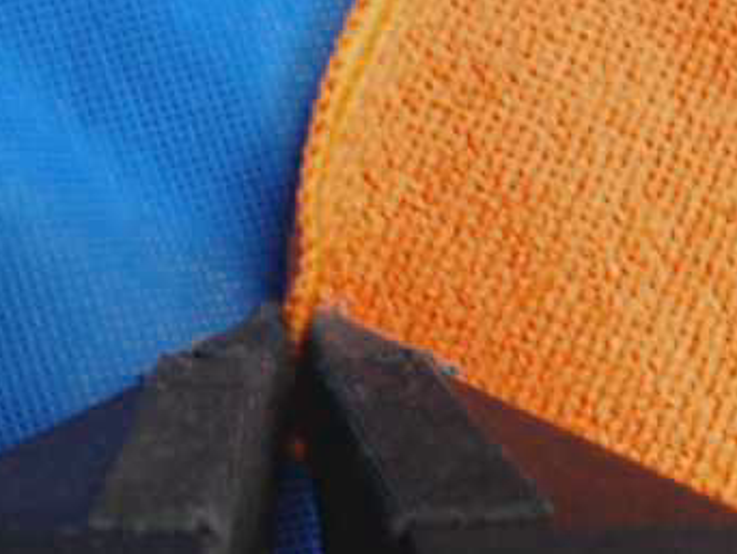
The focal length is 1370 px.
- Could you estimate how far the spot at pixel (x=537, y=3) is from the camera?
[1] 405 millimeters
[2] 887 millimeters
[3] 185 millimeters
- [3] 185 millimeters
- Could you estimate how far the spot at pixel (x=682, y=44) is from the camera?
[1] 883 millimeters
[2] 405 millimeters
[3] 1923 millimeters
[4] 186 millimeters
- [4] 186 millimeters
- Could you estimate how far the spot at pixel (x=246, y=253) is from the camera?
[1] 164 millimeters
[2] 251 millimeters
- [1] 164 millimeters
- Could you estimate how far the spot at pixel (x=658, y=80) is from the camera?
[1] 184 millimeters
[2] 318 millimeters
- [1] 184 millimeters
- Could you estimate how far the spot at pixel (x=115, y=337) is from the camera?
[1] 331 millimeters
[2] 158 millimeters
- [2] 158 millimeters
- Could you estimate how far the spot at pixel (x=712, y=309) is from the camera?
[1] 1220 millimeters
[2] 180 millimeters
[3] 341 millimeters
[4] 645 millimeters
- [2] 180 millimeters
